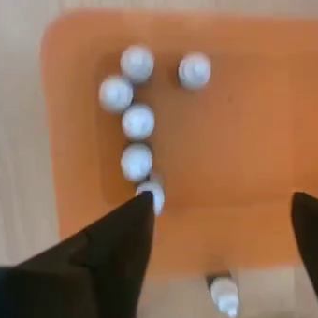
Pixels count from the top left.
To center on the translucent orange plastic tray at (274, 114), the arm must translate right.
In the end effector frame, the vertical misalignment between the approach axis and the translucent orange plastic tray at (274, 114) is 1.2 centimetres up.
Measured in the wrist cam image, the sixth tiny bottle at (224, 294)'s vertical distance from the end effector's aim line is 9.4 centimetres down.
